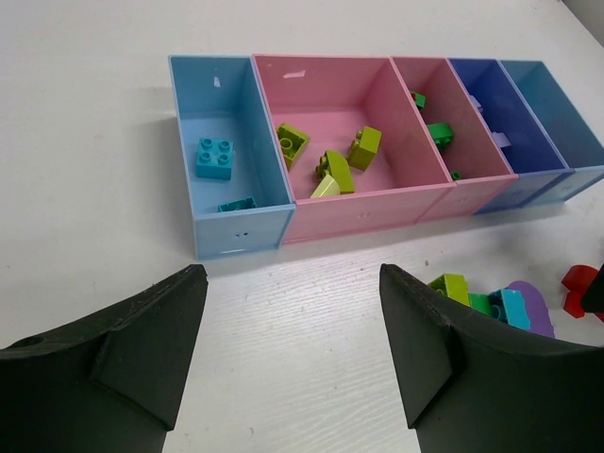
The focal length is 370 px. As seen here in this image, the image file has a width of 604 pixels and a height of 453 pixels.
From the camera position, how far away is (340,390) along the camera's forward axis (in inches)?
11.45

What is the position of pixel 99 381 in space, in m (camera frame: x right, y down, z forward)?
(-0.042, 0.031, 0.075)

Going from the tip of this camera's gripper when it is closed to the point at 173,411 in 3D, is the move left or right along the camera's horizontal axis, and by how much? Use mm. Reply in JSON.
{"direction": "left", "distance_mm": 35}

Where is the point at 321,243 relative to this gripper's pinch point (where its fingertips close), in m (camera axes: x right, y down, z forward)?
(0.021, -0.005, 0.198)

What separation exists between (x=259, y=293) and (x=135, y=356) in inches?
8.76

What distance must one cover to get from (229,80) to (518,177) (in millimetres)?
288

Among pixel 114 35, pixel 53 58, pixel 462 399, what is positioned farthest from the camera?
pixel 114 35

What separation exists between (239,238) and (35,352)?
0.23m

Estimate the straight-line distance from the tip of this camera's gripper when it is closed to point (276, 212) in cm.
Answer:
12.7

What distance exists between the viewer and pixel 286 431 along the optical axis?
268 mm

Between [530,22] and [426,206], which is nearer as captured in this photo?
[426,206]

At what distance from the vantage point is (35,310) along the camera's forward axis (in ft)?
0.87

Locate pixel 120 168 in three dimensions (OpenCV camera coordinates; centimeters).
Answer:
(-16.7, -5.8, 33.3)

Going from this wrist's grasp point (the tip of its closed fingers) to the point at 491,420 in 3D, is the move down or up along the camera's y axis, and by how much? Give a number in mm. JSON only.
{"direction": "down", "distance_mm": 17}

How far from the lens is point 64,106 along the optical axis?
1.144 ft

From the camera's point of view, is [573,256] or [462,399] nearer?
[462,399]

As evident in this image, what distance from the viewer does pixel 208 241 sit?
285 millimetres

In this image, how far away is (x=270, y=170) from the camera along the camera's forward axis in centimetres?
31.7

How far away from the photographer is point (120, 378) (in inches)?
3.26

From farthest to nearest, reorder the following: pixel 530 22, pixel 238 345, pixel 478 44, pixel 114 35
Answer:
pixel 530 22 → pixel 478 44 → pixel 114 35 → pixel 238 345

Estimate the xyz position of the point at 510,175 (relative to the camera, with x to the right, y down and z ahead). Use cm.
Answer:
(19.3, -5.3, 34.4)

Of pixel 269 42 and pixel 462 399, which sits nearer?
pixel 462 399

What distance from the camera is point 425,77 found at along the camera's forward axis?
0.42 meters

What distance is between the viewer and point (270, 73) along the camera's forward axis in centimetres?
35.6

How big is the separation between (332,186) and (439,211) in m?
0.12

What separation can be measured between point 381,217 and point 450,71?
195 mm

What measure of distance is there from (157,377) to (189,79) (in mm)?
298
